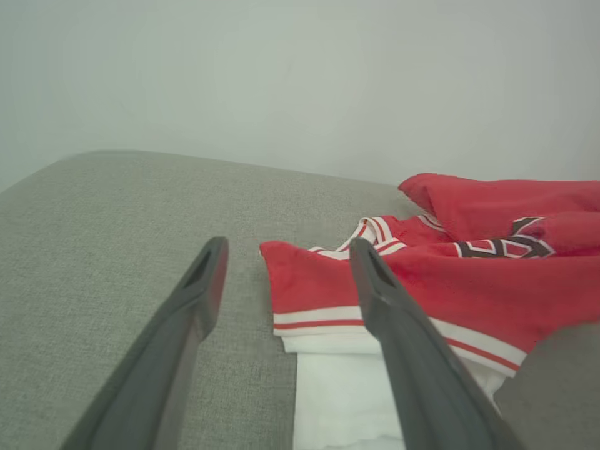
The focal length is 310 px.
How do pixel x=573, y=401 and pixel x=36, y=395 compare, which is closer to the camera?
pixel x=36, y=395
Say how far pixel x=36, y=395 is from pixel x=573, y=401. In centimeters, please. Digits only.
33.9
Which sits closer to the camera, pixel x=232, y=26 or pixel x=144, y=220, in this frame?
pixel x=144, y=220
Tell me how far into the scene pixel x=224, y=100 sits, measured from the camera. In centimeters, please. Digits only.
57.9
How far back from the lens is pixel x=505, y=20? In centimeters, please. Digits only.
53.4
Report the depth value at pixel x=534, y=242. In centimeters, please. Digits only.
21.4
